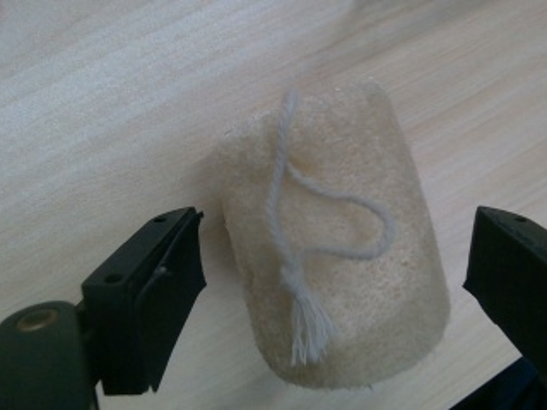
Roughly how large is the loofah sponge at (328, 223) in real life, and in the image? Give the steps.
Actual span ≈ 7.5 cm
Opposite edges: (297, 99), (369, 383)
Span in pixels = √((369 − 297)² + (383 − 99)²) = 293 px
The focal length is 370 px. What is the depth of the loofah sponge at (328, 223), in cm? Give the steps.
Distance = focal length × actual span / span in pixels = 370 × 7.5 / 293 = 9.5 cm
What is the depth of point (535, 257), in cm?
7.4
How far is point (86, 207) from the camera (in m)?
0.13
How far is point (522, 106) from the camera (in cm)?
17.9
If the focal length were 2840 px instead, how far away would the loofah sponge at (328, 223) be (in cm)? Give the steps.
Distance = focal length × actual span / span in pixels = 2840 × 7.5 / 293 = 72.7 cm
